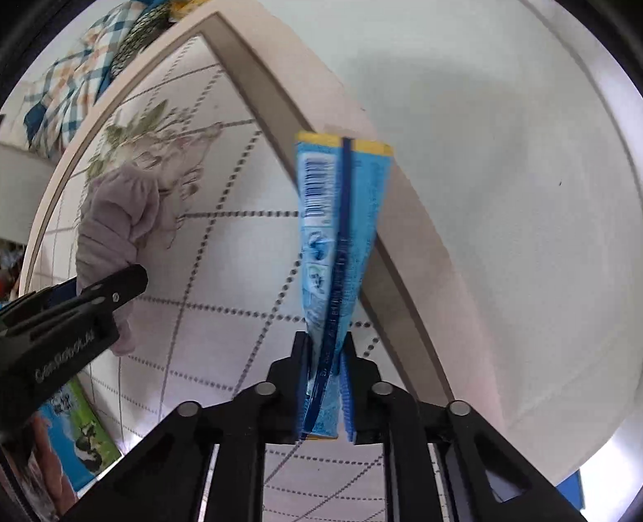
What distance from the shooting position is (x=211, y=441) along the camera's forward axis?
5.9 centimetres

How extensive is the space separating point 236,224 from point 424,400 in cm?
14.8

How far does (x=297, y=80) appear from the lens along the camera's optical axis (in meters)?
0.119

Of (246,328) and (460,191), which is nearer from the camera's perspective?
(460,191)

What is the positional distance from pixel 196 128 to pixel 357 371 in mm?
160

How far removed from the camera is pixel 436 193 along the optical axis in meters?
0.116

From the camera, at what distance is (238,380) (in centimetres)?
14.0

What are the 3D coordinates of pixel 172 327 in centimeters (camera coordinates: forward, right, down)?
(14.3, -9.9, 4.3)

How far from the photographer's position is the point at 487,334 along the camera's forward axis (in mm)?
118

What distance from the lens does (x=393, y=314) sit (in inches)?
4.87

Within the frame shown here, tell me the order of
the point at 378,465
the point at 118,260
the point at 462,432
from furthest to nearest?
the point at 378,465
the point at 118,260
the point at 462,432

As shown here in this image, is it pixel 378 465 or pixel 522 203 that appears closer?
pixel 522 203

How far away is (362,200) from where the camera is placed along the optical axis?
3.55 inches

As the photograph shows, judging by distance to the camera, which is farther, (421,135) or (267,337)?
(267,337)

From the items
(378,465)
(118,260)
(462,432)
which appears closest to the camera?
(462,432)

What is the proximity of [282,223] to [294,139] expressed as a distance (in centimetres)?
4.6

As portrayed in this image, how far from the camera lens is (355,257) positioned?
0.095 metres

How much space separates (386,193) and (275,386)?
0.098m

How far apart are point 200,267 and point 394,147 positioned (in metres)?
0.125

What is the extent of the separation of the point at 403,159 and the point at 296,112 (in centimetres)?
6.2

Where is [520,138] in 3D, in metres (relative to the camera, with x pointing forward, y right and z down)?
(0.105, 0.121, -0.077)

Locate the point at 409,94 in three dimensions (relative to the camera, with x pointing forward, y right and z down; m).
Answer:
(0.112, 0.048, -0.093)

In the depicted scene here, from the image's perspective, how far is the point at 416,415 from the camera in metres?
0.060
